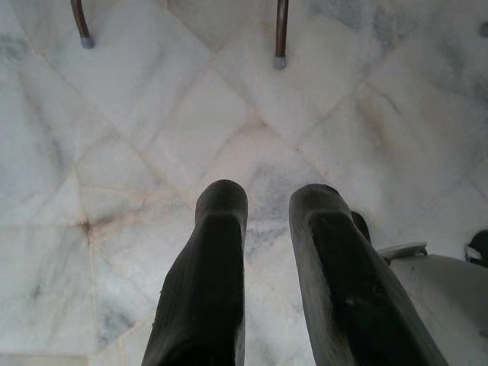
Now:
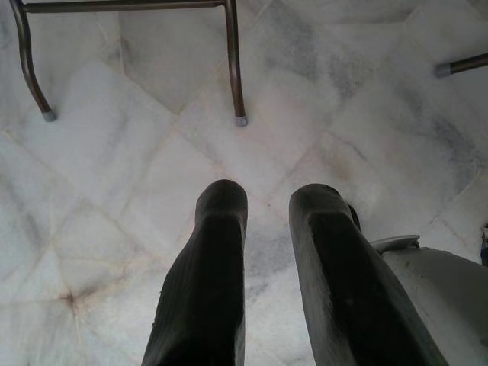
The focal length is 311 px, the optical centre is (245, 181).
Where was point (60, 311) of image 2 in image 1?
[75, 237]
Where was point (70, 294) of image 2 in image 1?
[87, 222]
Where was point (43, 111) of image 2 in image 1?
[82, 35]
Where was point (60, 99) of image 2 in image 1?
[100, 27]
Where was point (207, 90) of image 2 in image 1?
[249, 30]
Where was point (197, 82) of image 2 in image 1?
[239, 22]
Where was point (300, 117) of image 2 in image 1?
[338, 66]
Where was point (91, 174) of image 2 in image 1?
[122, 104]
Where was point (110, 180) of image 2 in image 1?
[141, 111]
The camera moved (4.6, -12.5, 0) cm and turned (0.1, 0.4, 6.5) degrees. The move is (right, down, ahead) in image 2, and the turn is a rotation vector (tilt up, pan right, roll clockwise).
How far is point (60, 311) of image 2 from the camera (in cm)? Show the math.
In image 1: (75, 237)
Lens distortion: small
With the camera's turn undone = (75, 237) rotated by (-0.1, -0.4, -6.5) degrees = (80, 257)
Disparity in y = 257 - 311 = -54 px
Pixels from centre = 257 - 181 = 76 px
Depth = (focal length * move down - pixels from centre * move ahead) / disparity = (311 * (-12.5) - 76 * 0) / (-54) = (-3887.5 - 0) / (-54) = -3887.5 / (-54) = 72.0 cm
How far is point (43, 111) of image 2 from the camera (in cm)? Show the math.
In image 1: (82, 35)
Lens distortion: small
With the camera's turn undone = (82, 35) rotated by (-0.1, -0.4, -6.5) degrees = (64, 55)
Disparity in y = 55 - 111 = -56 px
Pixels from centre = 55 - 181 = -126 px
Depth = (focal length * move down - pixels from centre * move ahead) / disparity = (311 * (-12.5) - (-126) * 0) / (-56) = (-3887.5 - 0) / (-56) = -3887.5 / (-56) = 69.4 cm
